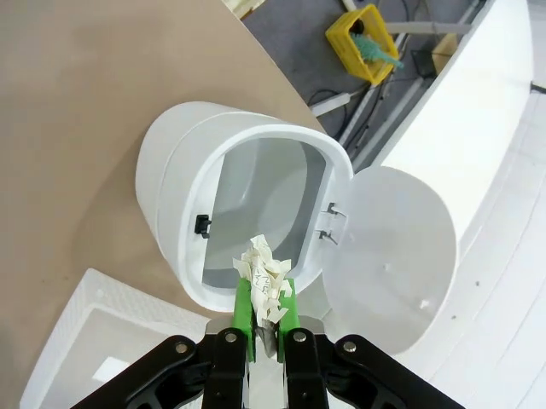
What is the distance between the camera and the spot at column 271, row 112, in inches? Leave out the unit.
12.7
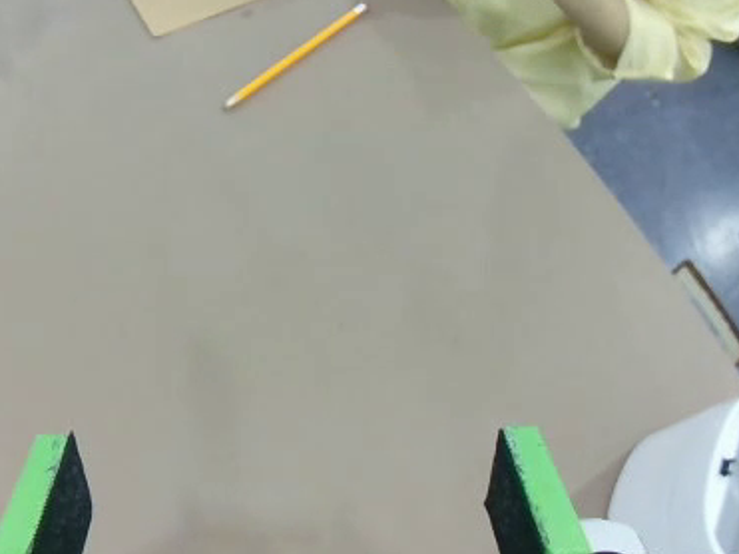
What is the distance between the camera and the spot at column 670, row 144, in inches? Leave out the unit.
73.3
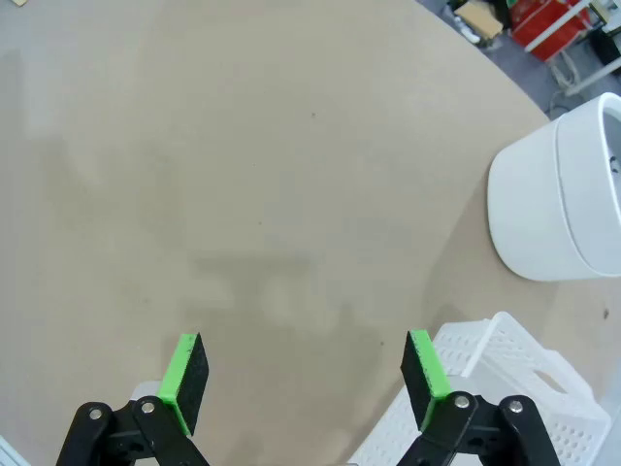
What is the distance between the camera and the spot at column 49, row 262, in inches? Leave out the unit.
8.5
